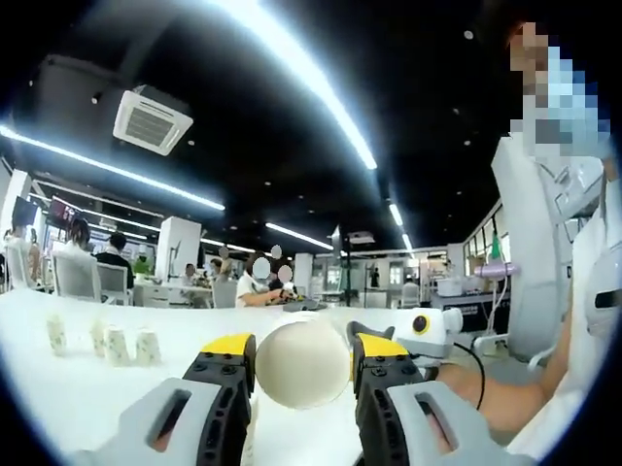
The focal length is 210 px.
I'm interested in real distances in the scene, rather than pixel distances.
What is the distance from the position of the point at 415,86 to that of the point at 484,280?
8.358ft

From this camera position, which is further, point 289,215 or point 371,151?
point 289,215

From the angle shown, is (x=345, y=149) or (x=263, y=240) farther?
(x=263, y=240)

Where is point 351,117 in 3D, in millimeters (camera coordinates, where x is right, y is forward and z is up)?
(448, 1878, 1339)

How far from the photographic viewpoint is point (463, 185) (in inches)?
113.22

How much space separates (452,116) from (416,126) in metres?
0.492

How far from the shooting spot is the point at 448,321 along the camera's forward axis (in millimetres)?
208

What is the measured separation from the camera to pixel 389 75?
132.2cm

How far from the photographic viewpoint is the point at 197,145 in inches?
93.81

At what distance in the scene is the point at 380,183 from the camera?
3272mm

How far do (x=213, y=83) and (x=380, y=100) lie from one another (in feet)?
5.673

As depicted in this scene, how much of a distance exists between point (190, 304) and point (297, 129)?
3369 millimetres

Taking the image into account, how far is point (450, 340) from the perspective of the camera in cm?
19.5

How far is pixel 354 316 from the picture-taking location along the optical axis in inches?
50.87

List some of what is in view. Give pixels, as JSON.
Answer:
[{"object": "paper cup", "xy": [302, 364]}, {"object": "long white bench", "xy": [58, 388]}]

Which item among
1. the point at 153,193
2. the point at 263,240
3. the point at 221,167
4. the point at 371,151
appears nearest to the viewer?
the point at 371,151

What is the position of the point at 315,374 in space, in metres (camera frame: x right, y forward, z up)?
(0.003, 0.100, -0.074)

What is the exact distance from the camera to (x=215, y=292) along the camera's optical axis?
5.577ft
